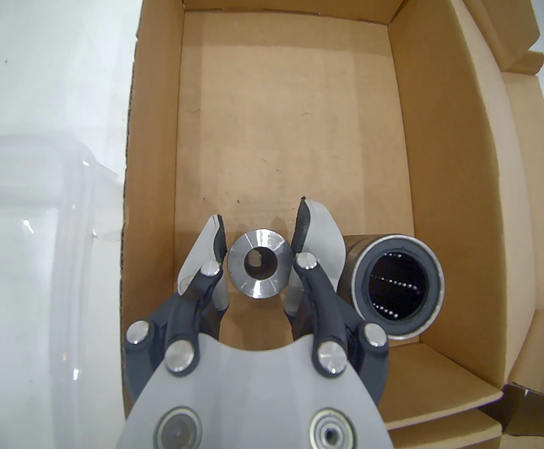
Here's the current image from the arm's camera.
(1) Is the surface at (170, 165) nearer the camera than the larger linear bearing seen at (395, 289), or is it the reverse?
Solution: larger linear bearing seen at (395, 289)
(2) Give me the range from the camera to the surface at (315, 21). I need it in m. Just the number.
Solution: 0.184
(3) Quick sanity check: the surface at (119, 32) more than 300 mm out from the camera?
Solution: no
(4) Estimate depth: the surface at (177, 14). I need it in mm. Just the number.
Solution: 158
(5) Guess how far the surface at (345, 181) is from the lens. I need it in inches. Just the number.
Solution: 6.8
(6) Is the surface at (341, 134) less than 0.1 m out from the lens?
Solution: no
